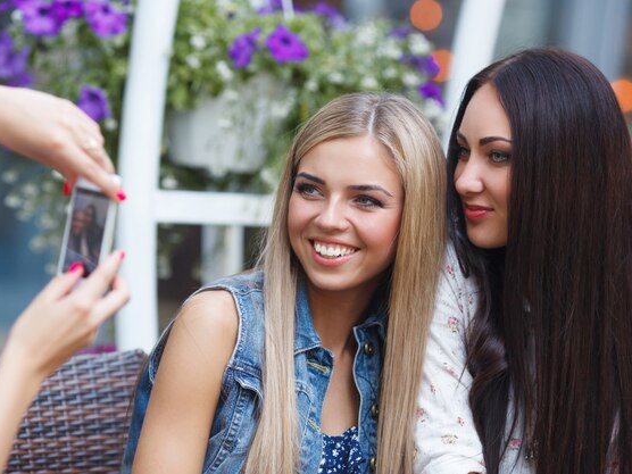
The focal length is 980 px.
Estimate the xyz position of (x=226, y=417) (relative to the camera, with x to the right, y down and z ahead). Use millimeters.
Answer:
(-167, 339, 1845)

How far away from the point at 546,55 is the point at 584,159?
223 mm

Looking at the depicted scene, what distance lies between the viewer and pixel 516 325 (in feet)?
6.40

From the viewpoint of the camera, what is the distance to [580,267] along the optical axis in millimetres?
1933

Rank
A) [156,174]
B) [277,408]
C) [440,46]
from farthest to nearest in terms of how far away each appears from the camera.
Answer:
[440,46] → [156,174] → [277,408]

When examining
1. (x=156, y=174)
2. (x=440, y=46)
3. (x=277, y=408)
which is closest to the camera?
(x=277, y=408)

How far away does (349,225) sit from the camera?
188 centimetres

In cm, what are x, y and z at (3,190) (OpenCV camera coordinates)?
(-127, -19, 400)

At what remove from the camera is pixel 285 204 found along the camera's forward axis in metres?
1.99

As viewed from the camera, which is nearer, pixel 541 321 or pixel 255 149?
pixel 541 321

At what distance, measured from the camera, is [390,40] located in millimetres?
2696

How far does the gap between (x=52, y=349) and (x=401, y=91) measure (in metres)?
1.76

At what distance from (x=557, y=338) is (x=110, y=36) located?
1242 millimetres

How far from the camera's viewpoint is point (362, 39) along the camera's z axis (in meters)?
2.64

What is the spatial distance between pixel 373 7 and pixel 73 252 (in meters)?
3.14

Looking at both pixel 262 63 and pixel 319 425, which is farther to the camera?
pixel 262 63

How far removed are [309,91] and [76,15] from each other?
0.59 metres

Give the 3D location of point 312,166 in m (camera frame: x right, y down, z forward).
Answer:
(-0.01, -0.14, 1.92)

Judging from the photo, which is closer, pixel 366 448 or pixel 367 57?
pixel 366 448

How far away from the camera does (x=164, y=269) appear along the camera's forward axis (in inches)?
106

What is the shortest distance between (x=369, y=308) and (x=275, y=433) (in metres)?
0.38

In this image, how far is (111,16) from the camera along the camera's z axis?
229 centimetres

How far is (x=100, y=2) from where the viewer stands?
230 cm
